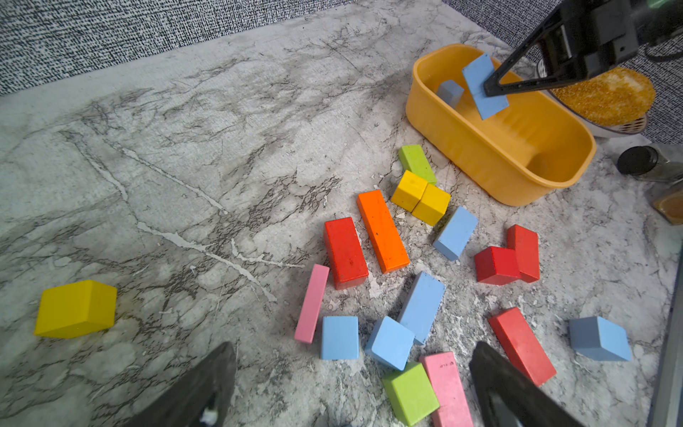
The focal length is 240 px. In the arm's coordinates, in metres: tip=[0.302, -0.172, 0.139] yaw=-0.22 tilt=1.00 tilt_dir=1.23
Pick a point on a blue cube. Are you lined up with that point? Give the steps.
Blue cube: pixel (598, 337)
Going straight down, the gripper lands at: (326, 358)
Error right in the picture ≈ 0.256 m
Error up in the picture ≈ 0.014 m
Picture right, in the arm's axes = (cos(yaw), sin(yaw)) = (cos(-0.22), sin(-0.22)) = (0.976, -0.218)
Picture up, in the arm's axes = (-sin(yaw), cos(yaw)) = (0.218, 0.976)
Move = error right · picture right + error up · picture up = 0.256 · (0.976, -0.218) + 0.014 · (0.218, 0.976) = (0.253, -0.042) m
New position = tip + move = (0.302, -0.172) + (0.253, -0.042) = (0.555, -0.214) m
Length of the move = √(0.253² + (-0.042)²) = 0.256 m
Lined up (within 0.02 m)? 0.256 ≥ 0.02, so no
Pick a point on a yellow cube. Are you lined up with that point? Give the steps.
Yellow cube: pixel (77, 309)
Going straight down, the gripper lands at: (326, 358)
Error right in the picture ≈ -0.179 m
Error up in the picture ≈ 0.029 m
Picture right, in the arm's axes = (cos(yaw), sin(yaw)) = (cos(-0.22), sin(-0.22)) = (0.976, -0.218)
Picture up, in the arm's axes = (-sin(yaw), cos(yaw)) = (0.218, 0.976)
Move = error right · picture right + error up · picture up = -0.179 · (0.976, -0.218) + 0.029 · (0.218, 0.976) = (-0.168, 0.067) m
New position = tip + move = (0.302, -0.172) + (-0.168, 0.067) = (0.134, -0.105) m
Length of the move = √((-0.168)² + 0.067²) = 0.181 m
Lined up (within 0.02 m)? 0.181 ≥ 0.02, so no
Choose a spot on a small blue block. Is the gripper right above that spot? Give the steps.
Small blue block: pixel (340, 326)
Going straight down, the gripper lands at: (326, 358)
Error right in the picture ≈ 0.010 m
Error up in the picture ≈ 0.020 m
Picture right, in the arm's axes = (cos(yaw), sin(yaw)) = (cos(-0.22), sin(-0.22)) = (0.976, -0.218)
Picture up, in the arm's axes = (-sin(yaw), cos(yaw)) = (0.218, 0.976)
Move = error right · picture right + error up · picture up = 0.010 · (0.976, -0.218) + 0.020 · (0.218, 0.976) = (0.014, 0.017) m
New position = tip + move = (0.302, -0.172) + (0.014, 0.017) = (0.316, -0.155) m
Length of the move = √(0.014² + 0.017²) = 0.022 m
Lined up (within 0.02 m)? 0.022 ≥ 0.02, so no
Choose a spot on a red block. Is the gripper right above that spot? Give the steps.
Red block: pixel (527, 356)
Going straight down, the gripper lands at: (326, 358)
Error right in the picture ≈ 0.185 m
Error up in the picture ≈ 0.000 m
Picture right, in the arm's axes = (cos(yaw), sin(yaw)) = (cos(-0.22), sin(-0.22)) = (0.976, -0.218)
Picture up, in the arm's axes = (-sin(yaw), cos(yaw)) = (0.218, 0.976)
Move = error right · picture right + error up · picture up = 0.185 · (0.976, -0.218) + 0.000 · (0.218, 0.976) = (0.181, -0.040) m
New position = tip + move = (0.302, -0.172) + (0.181, -0.040) = (0.483, -0.212) m
Length of the move = √(0.181² + (-0.040)²) = 0.185 m
Lined up (within 0.02 m)? 0.185 ≥ 0.02, so no
